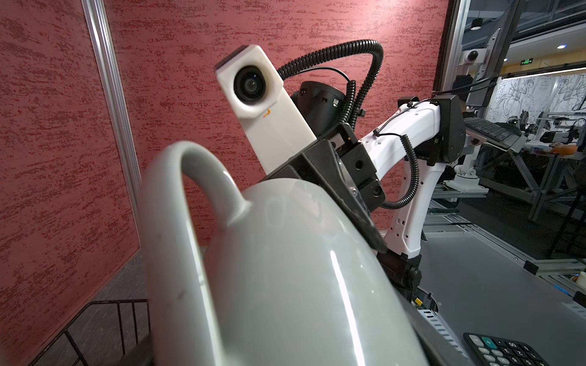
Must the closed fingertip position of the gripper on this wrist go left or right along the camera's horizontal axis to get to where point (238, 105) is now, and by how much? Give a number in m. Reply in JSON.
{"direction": "left", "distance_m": 0.032}

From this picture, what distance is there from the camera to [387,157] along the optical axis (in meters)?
0.31

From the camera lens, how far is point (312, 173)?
0.13m

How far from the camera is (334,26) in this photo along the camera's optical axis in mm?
617

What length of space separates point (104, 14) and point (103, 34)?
0.170 feet

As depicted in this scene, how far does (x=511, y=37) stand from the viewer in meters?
0.50

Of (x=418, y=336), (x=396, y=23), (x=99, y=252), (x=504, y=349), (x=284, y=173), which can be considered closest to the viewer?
(x=418, y=336)

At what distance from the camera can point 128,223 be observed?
0.69 m

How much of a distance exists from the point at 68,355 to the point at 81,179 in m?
0.36

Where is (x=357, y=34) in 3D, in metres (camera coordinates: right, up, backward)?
(0.203, 0.419, -0.627)

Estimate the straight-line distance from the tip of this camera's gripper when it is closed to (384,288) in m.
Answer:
0.05

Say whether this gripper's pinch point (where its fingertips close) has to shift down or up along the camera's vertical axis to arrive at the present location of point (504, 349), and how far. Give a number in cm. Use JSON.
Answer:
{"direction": "down", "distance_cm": 25.9}

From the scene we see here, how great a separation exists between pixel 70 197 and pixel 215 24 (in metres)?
0.56

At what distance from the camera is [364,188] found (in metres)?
0.16

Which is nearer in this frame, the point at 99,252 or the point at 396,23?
the point at 99,252

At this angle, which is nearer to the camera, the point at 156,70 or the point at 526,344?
the point at 526,344

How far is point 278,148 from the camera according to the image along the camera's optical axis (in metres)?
0.15

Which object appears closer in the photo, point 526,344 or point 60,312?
point 526,344

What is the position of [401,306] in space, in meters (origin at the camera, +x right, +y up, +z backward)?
(0.038, -0.040, -0.071)

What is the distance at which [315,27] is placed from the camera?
61.4 cm

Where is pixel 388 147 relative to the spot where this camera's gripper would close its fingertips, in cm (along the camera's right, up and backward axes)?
(14.7, 9.8, -21.4)

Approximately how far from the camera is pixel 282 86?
134 millimetres

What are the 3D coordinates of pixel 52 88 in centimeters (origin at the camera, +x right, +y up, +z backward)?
(-53.0, 19.3, -45.4)

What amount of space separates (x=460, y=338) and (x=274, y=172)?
1.848 feet

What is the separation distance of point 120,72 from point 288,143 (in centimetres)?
73.7

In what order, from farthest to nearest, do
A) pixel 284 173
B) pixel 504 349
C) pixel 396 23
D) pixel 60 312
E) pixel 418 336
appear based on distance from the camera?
1. pixel 396 23
2. pixel 60 312
3. pixel 504 349
4. pixel 284 173
5. pixel 418 336

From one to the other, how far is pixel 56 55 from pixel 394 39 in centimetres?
88.4
